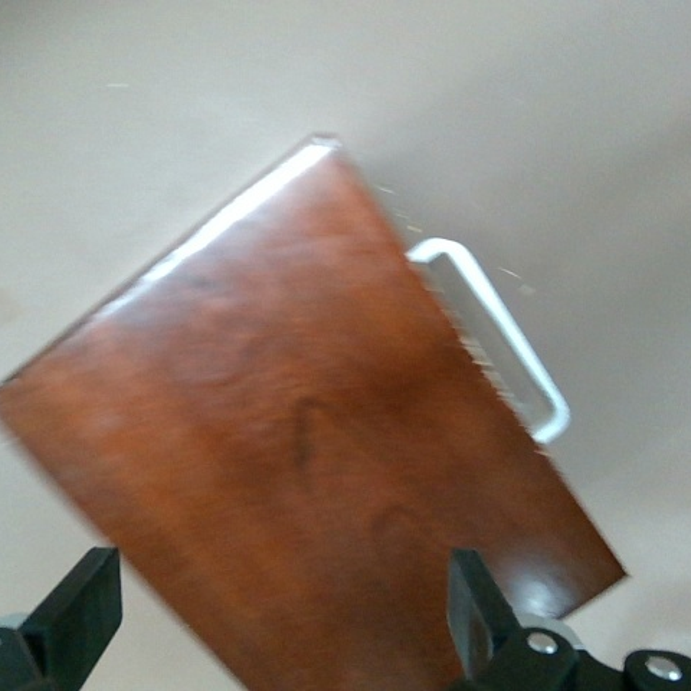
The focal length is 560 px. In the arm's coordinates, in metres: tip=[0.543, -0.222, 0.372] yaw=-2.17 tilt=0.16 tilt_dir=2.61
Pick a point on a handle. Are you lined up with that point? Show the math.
Handle: at (434, 248)
Going straight down, the gripper lands at: (299, 386)
Gap right in the picture ≈ 0.093 m
Gap up in the picture ≈ 0.073 m
Picture right, in the arm's axes = (cos(yaw), sin(yaw)) = (cos(-2.17), sin(-2.17)) = (-0.564, -0.826)
Picture up, in the arm's axes = (-sin(yaw), cos(yaw)) = (0.826, -0.564)
Move = gap right * picture right + gap up * picture up = 0.093 * (-0.564, -0.826) + 0.073 * (0.826, -0.564) = (0.008, -0.118) m
New position = tip + move = (0.543, -0.222) + (0.008, -0.118) = (0.551, -0.340) m
Length of the move = sqrt(0.008^2 + (-0.118)^2) = 0.118 m
Lined up (within 0.02 m)? 0.118 >= 0.02, so no
